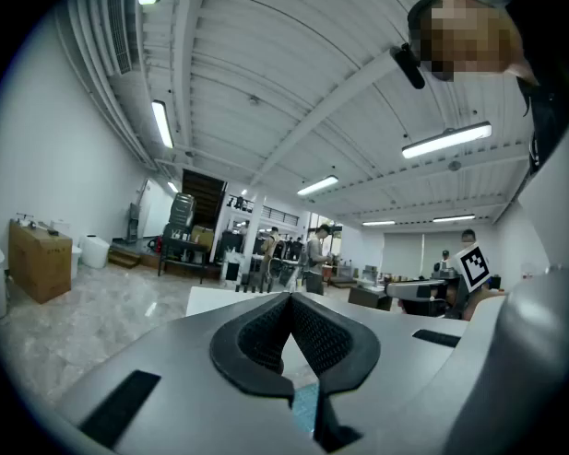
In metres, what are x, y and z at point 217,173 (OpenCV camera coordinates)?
(-1.919, -1.530, 3.596)

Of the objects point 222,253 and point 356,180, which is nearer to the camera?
point 356,180

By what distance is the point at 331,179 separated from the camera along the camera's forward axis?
2.440 metres

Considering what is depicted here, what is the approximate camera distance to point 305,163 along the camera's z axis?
104.33 inches

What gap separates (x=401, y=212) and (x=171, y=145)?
5.904 metres

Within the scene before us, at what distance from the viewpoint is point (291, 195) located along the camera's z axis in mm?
4491

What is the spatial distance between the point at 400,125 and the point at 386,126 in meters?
0.186

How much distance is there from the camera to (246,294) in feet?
4.901

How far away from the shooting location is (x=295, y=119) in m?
1.649

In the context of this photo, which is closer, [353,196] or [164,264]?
[164,264]

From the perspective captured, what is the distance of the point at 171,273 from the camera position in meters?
2.689

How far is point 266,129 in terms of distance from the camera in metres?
1.922

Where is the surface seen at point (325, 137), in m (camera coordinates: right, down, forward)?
(0.631, -1.383, 1.861)

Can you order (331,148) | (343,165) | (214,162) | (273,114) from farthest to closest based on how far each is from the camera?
(214,162)
(343,165)
(331,148)
(273,114)

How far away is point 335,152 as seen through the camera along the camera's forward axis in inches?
84.34

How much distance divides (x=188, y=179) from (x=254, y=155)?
7.938 feet

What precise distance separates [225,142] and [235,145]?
208 millimetres
